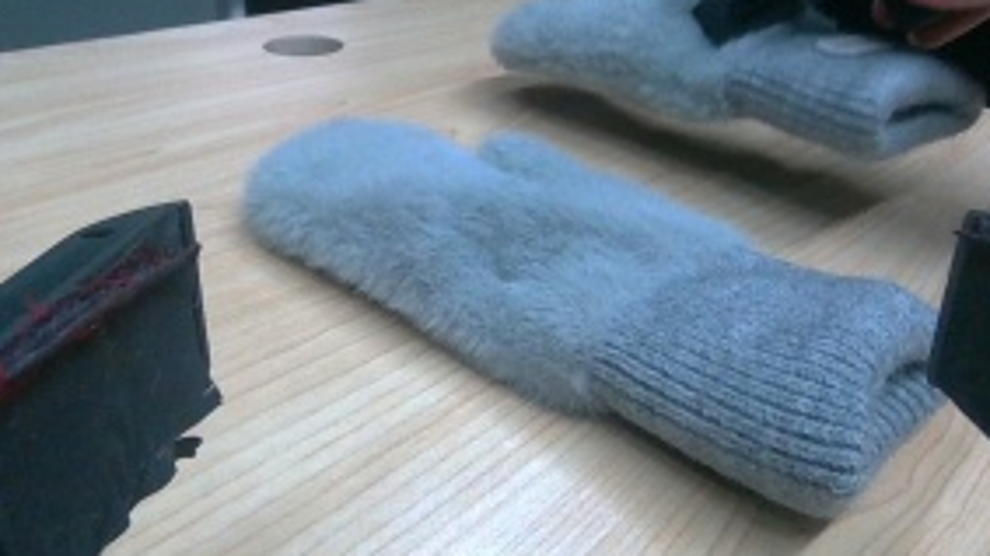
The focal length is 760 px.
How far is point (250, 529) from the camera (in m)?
0.157
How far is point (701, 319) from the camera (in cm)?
17.8
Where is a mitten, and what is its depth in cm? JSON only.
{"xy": [603, 295], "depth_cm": 20.0}
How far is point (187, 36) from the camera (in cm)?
48.9
